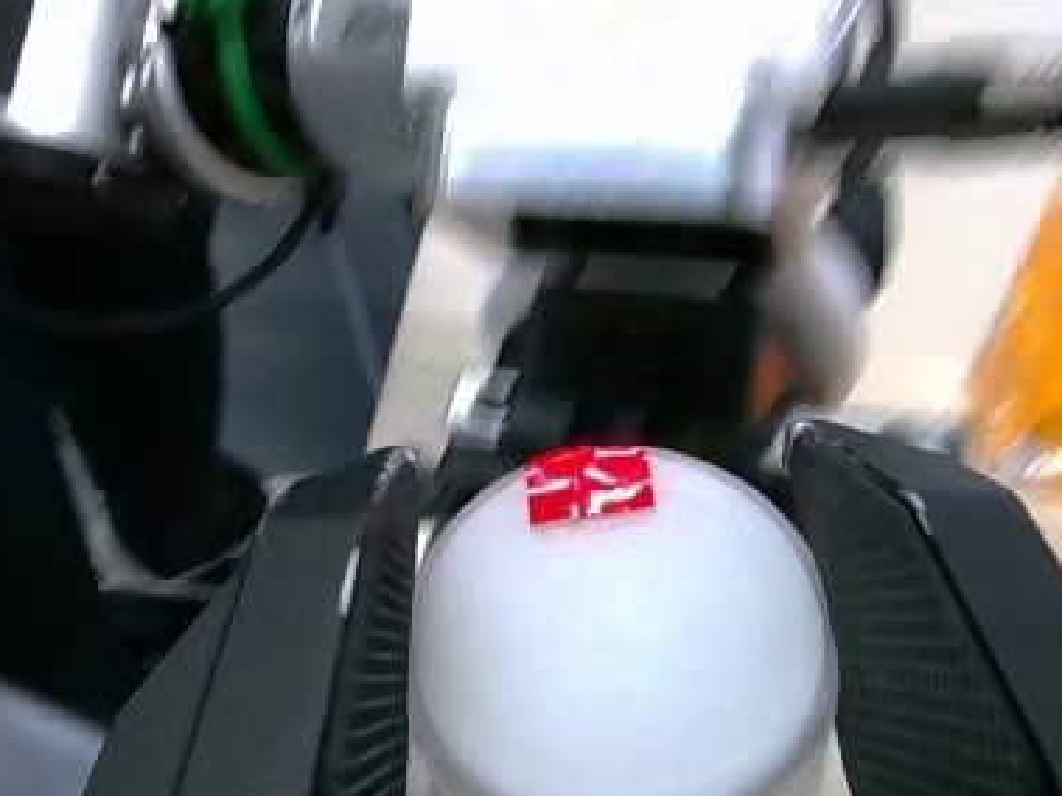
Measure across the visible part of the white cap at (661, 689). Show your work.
Physical size ≈ 3.3 cm
Edge pixels: (416, 689), (833, 689)
Size in the image = 833 - 416 = 417 px
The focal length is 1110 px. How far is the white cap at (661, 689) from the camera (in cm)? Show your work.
Depth = focal length * physical size / size in the image = 1110 * 3.3 / 417 = 8.8 cm
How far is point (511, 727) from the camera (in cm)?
8.5
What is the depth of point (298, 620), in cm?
7.0
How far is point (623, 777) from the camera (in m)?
0.081
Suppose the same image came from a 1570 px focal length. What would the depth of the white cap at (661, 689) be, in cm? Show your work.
Depth = focal length * physical size / size in the image = 1570 * 3.3 / 417 = 12.4 cm
